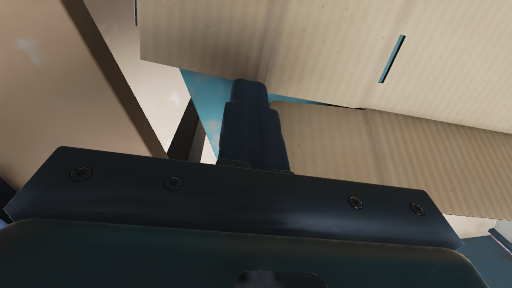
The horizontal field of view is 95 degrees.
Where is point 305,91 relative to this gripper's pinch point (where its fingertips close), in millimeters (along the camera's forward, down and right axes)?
(34, -9, 44)

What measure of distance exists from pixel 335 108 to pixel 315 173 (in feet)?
0.20

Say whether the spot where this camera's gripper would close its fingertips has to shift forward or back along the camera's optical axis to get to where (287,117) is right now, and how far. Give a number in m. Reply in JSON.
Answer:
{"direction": "forward", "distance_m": 0.030}

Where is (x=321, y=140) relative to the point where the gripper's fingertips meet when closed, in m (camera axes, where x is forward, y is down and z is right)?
(0.024, 0.029, 0.053)

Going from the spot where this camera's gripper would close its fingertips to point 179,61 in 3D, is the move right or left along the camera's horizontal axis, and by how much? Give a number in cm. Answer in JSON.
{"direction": "left", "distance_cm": 4.8}

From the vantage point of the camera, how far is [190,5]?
14.8cm

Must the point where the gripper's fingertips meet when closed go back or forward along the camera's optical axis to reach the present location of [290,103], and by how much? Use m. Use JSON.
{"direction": "forward", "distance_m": 0.037}

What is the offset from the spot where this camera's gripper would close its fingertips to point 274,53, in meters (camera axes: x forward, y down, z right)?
(0.018, -0.033, 0.018)

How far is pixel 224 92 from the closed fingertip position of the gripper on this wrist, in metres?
0.04

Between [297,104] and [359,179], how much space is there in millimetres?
72

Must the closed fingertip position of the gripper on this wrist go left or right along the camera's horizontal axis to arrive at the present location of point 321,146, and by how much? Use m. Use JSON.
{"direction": "right", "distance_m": 0.053}

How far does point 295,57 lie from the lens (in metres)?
0.17

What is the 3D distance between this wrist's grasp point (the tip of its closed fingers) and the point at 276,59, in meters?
0.04

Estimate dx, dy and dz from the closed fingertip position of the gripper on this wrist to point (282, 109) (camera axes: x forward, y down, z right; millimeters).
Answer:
(33, 5, 26)

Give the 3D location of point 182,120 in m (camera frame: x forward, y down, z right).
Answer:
(0.452, -0.045, -0.140)

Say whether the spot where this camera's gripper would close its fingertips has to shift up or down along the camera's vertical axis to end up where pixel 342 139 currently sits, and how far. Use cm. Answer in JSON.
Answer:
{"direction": "down", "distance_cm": 2.8}

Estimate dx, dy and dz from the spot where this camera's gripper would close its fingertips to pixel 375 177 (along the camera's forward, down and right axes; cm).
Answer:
(1.5, 5.5, 8.9)

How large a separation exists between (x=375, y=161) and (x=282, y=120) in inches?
2.89

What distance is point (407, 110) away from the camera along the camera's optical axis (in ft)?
0.66

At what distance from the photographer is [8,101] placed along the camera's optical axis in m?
0.15
